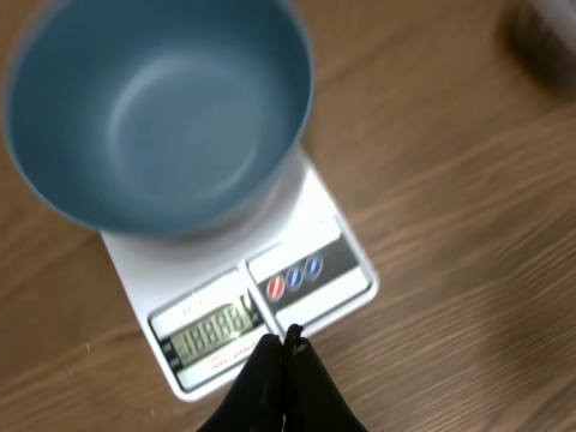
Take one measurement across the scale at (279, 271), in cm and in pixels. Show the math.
True size ≈ 15.1 cm
Edge pixels: (140, 321), (344, 219)
Size in the image = √((344 − 140)² + (321 − 219)²) = 228 px
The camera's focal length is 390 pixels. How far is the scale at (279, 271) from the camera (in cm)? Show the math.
Distance from the camera = focal length × true size / size in the image = 390 × 15.1 / 228 = 25.8 cm
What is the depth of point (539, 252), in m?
0.275
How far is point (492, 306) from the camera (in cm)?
26.8
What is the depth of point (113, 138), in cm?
26.8
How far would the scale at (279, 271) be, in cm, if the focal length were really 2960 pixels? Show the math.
Distance from the camera = focal length × true size / size in the image = 2960 × 15.1 / 228 = 196.0 cm
